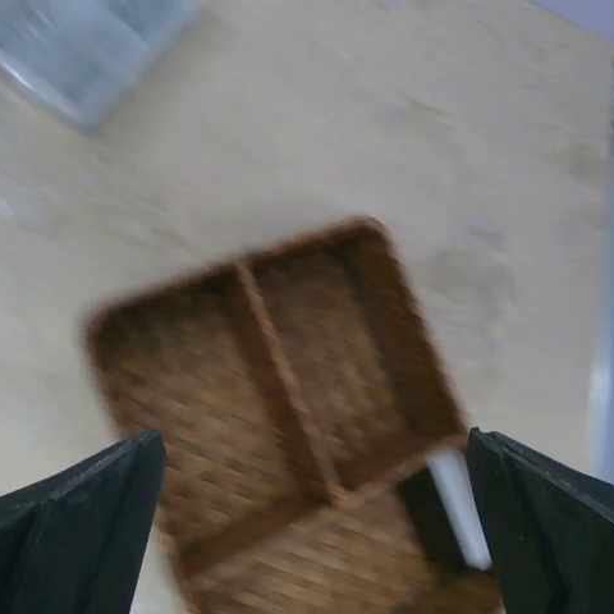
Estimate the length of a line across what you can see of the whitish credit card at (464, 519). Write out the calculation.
Physical size: about 8.2 cm
Edges: (443, 449), (479, 569)
Apparent size = sqrt((479 - 443)^2 + (569 - 449)^2) = 125 px
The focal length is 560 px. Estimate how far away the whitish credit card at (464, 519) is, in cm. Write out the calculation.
Distance = focal length * physical size / apparent size = 560 * 8.2 / 125 = 36.7 cm
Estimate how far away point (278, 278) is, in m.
0.397
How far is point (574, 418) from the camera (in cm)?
47.1
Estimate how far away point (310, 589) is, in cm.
36.9
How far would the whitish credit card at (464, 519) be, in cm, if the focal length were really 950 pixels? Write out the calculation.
Distance = focal length * physical size / apparent size = 950 * 8.2 / 125 = 62.3 cm
